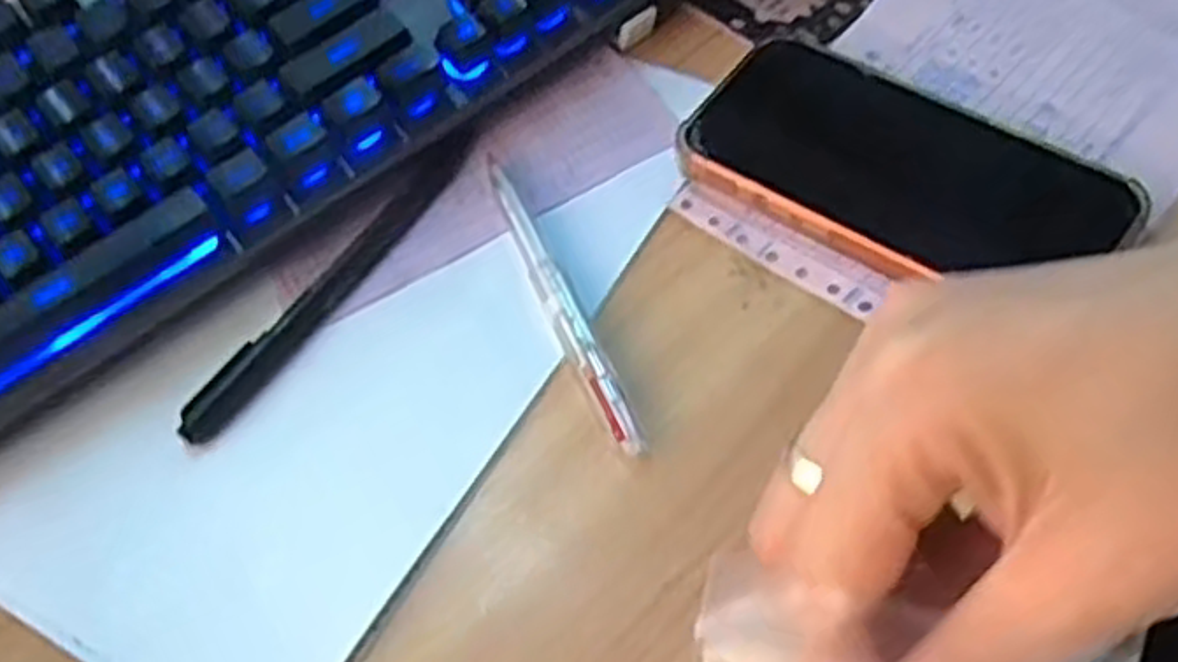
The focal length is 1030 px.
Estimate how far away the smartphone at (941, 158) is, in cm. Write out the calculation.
Opposite edges: (726, 74), (1129, 245)
Physical size across the view ≈ 15.4 cm
Size in the image = sqrt((1129 - 726)^2 + (245 - 74)^2) = 438 px
Depth = focal length * physical size / size in the image = 1030 * 15.4 / 438 = 36.2 cm
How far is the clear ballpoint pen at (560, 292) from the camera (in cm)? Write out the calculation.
Opposite edges: (488, 169), (639, 454)
Physical size across the view ≈ 11.0 cm
Size in the image = sqrt((639 - 488)^2 + (454 - 169)^2) = 323 px
Depth = focal length * physical size / size in the image = 1030 * 11.0 / 323 = 35.1 cm
